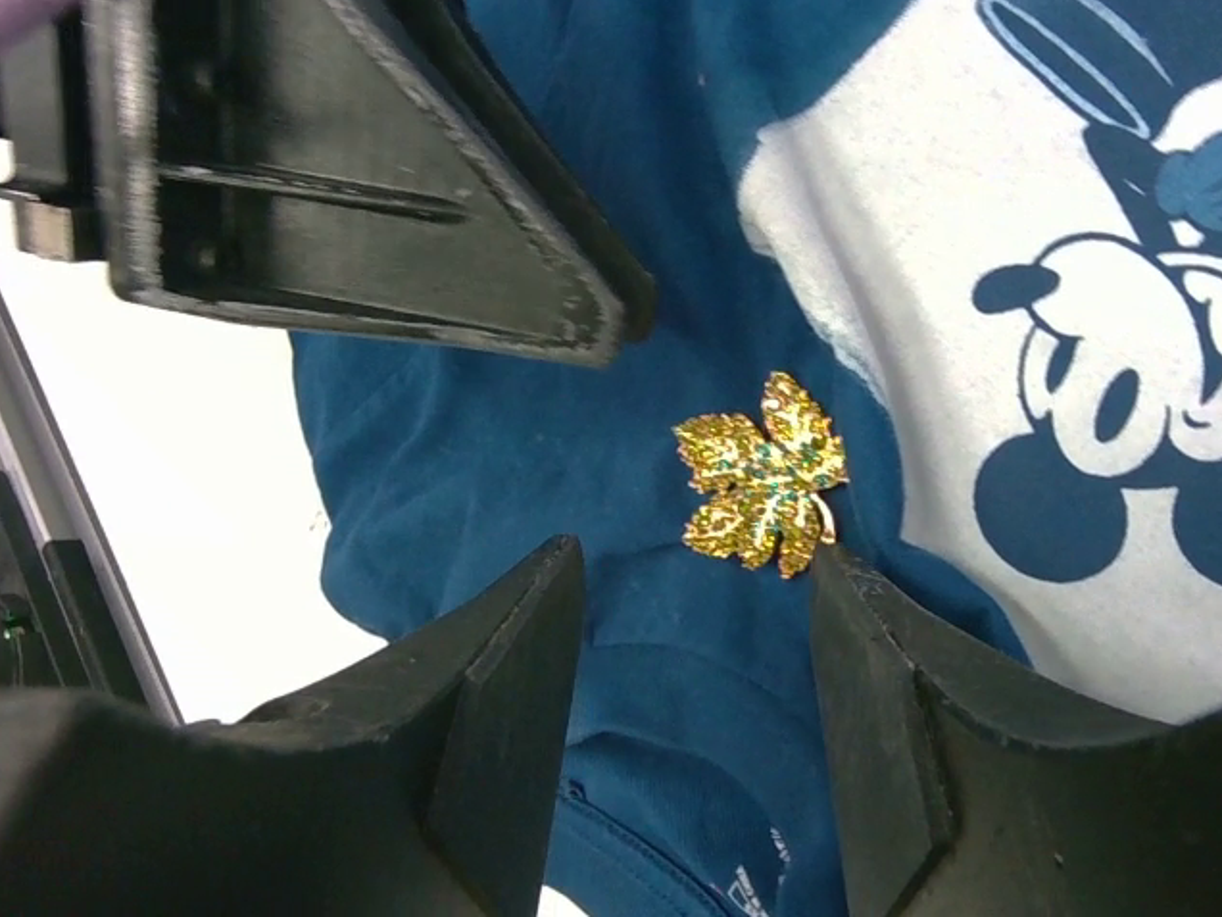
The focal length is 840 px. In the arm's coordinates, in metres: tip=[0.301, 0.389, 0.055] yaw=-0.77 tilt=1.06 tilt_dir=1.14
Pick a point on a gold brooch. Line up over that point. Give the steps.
Gold brooch: pixel (765, 475)
Spot straight below the gripper: (780, 552)
Offset right in the image ≈ -0.003 m
Offset up in the image ≈ 0.017 m
Image right, in the arm's axes = (cos(yaw), sin(yaw)) = (cos(-0.77), sin(-0.77)) = (0.718, -0.696)
Image up, in the arm's axes = (-sin(yaw), cos(yaw)) = (0.696, 0.718)
Move = offset right × image right + offset up × image up = -0.003 × (0.718, -0.696) + 0.017 × (0.696, 0.718) = (0.010, 0.014) m
Goal = tip + move = (0.301, 0.389) + (0.010, 0.014) = (0.311, 0.403) m
Distance to move = √(0.010² + 0.014²) = 0.017 m
Lined up before moving (within 0.02 m)? 0.017 < 0.02, so yes
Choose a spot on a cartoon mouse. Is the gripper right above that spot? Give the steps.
Cartoon mouse: pixel (1173, 325)
Spot straight below the gripper: (780, 552)
Offset right in the image ≈ 0.076 m
Offset up in the image ≈ 0.042 m
Image right, in the arm's axes = (cos(yaw), sin(yaw)) = (cos(-0.77), sin(-0.77)) = (0.718, -0.696)
Image up, in the arm's axes = (-sin(yaw), cos(yaw)) = (0.696, 0.718)
Move = offset right × image right + offset up × image up = 0.076 × (0.718, -0.696) + 0.042 × (0.696, 0.718) = (0.084, -0.023) m
Goal = tip + move = (0.301, 0.389) + (0.084, -0.023) = (0.385, 0.366) m
Distance to move = √(0.084² + (-0.023)²) = 0.087 m
Lined up (within 0.02 m)? 0.087 ≥ 0.02, so no
